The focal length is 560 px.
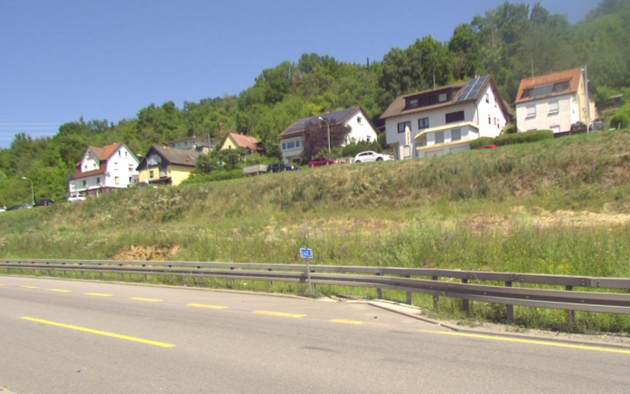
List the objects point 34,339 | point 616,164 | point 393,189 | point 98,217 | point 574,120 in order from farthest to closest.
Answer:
point 98,217 > point 574,120 > point 393,189 > point 616,164 > point 34,339

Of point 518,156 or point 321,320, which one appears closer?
point 321,320

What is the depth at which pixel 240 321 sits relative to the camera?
11.3 metres

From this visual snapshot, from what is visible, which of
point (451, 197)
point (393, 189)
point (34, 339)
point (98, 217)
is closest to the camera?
point (34, 339)

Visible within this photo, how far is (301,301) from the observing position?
16061 mm

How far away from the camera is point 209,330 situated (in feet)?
33.0

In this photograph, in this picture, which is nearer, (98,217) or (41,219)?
(98,217)

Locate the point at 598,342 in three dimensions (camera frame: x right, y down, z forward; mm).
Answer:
(4105, 2038, 7878)

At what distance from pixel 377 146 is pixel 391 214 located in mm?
29362

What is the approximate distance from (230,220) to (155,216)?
11680 millimetres

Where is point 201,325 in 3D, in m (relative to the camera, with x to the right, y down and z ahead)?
(-2.21, 2.43, 10.99)

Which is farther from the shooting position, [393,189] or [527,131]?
[527,131]

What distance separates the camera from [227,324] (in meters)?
11.0

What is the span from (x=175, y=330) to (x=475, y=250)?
11.1 metres

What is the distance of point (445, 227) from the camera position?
20933mm

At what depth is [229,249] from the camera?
28809 millimetres

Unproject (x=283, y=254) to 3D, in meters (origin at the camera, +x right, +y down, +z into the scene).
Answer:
(-1.36, 2.51, 25.08)

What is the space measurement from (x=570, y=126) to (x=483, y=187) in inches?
910

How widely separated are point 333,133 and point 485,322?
6818 cm

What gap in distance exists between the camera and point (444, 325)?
393 inches

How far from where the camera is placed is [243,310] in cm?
1350

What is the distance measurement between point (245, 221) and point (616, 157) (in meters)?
28.8

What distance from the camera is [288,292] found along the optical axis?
17601 millimetres
